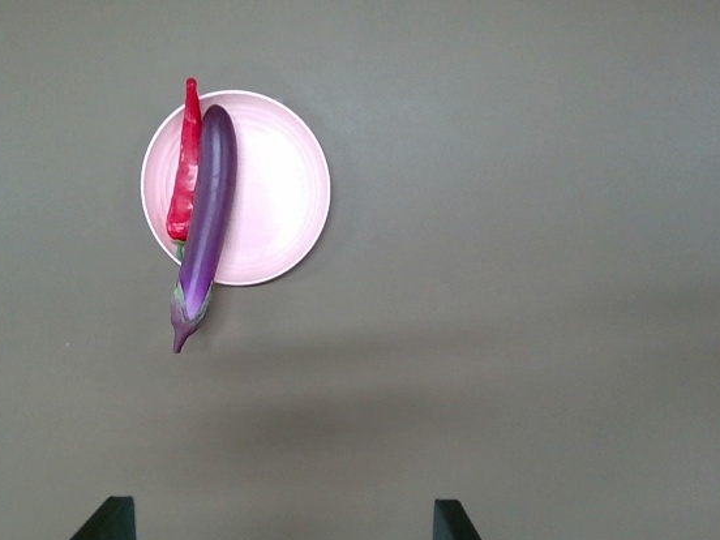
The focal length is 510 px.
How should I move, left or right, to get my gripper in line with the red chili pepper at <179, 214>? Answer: left
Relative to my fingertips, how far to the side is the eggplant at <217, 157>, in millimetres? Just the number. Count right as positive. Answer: -90
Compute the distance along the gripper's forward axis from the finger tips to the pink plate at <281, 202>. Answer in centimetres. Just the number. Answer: 39.2
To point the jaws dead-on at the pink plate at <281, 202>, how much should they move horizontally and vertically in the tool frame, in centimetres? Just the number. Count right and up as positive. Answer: [-3.0, 15.3]
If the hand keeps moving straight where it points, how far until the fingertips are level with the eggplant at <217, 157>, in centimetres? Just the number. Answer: 35.0
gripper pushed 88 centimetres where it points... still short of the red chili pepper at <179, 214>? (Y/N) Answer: N.
